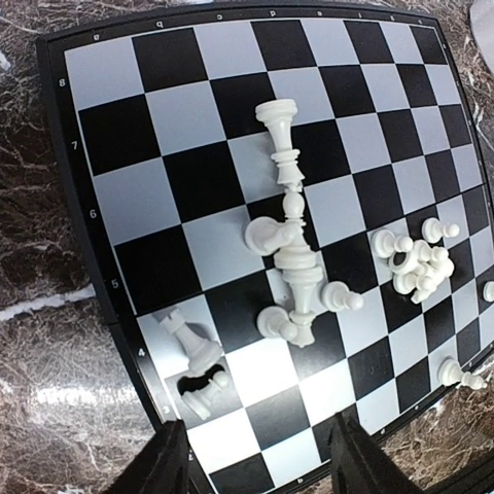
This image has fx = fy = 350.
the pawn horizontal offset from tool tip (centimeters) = right by 14
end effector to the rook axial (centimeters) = 5
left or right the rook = left
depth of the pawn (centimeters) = 21
